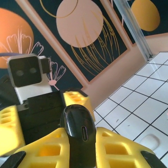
Move the jaws to point at the charging case seen at (80, 134): how far each way in centimetres? Answer in JSON. Positive means right and down.
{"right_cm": -0.1, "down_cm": -1.1}
